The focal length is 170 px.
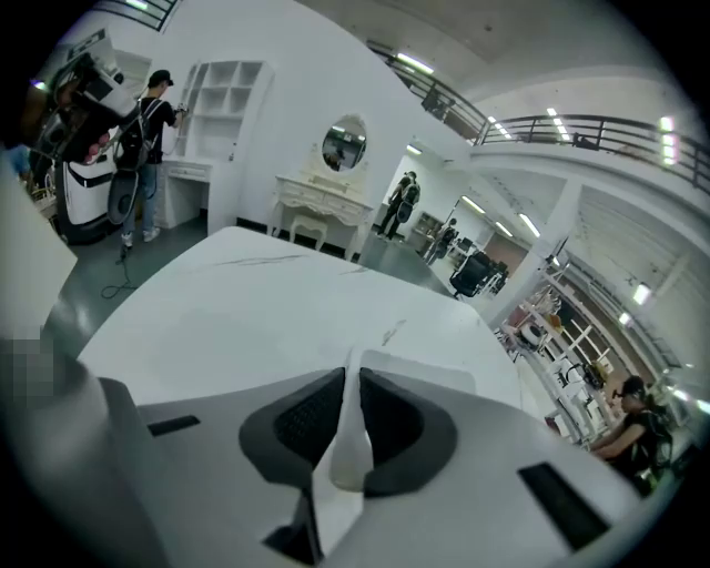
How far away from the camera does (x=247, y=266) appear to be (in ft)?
0.747

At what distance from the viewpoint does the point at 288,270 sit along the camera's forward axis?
26.2 centimetres

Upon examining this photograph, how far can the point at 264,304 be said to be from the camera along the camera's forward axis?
0.188m

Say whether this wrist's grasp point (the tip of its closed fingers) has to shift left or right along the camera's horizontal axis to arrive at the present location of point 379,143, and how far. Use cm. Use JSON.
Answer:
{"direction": "right", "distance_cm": 29.0}

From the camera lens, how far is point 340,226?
2010mm

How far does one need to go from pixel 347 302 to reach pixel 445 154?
484.6cm

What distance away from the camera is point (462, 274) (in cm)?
304.3

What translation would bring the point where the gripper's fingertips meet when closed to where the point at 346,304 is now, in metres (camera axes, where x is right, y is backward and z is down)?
(-0.004, -0.144, -0.028)

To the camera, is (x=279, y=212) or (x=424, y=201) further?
(x=424, y=201)

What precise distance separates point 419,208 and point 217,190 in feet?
15.447

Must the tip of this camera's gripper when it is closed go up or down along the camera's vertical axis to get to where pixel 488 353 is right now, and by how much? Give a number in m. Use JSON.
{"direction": "down", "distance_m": 0.090}

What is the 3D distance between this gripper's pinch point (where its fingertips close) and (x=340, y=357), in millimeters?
71

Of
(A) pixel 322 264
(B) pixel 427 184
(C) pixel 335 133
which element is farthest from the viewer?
(B) pixel 427 184

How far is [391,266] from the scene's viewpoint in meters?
2.617

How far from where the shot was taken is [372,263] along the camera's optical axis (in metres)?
2.406

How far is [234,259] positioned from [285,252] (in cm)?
9.5

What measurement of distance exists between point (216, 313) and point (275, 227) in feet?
6.633

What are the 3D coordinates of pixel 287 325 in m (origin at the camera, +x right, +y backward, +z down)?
(-0.075, -0.180, 0.043)

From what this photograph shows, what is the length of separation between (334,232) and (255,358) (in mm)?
2073

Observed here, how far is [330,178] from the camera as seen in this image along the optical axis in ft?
5.401

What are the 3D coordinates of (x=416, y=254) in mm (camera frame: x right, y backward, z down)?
(1602, -4076, -851)

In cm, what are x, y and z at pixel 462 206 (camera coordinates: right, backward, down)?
(346.2, -450.4, -259.6)

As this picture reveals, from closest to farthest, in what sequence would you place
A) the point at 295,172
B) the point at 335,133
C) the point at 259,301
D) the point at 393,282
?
the point at 259,301
the point at 393,282
the point at 335,133
the point at 295,172

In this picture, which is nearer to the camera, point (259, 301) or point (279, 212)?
point (259, 301)

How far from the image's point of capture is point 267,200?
1.733 metres

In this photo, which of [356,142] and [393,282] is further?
[356,142]

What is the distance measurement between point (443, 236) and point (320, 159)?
3675 mm
